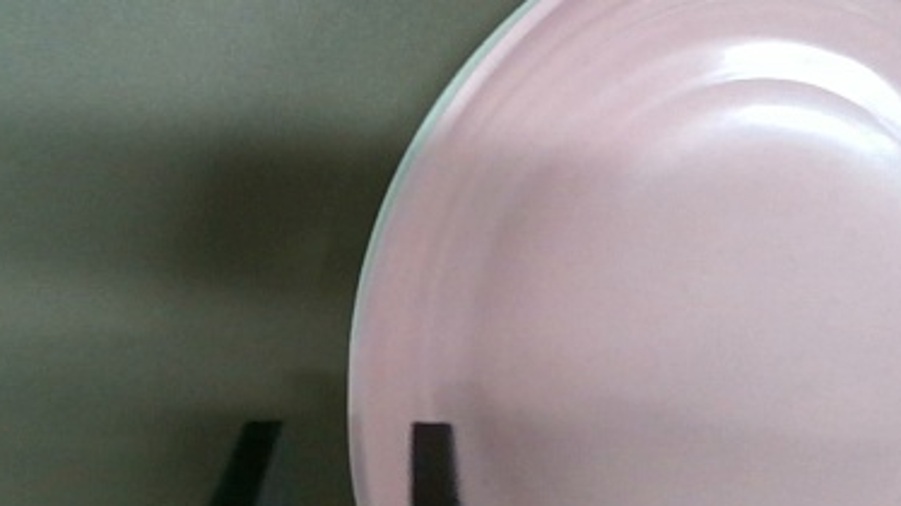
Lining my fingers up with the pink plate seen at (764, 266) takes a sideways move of 9.2 centimetres to the right.
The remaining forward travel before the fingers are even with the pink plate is 5.1 centimetres.
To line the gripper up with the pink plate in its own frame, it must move 2.6 centimetres up.
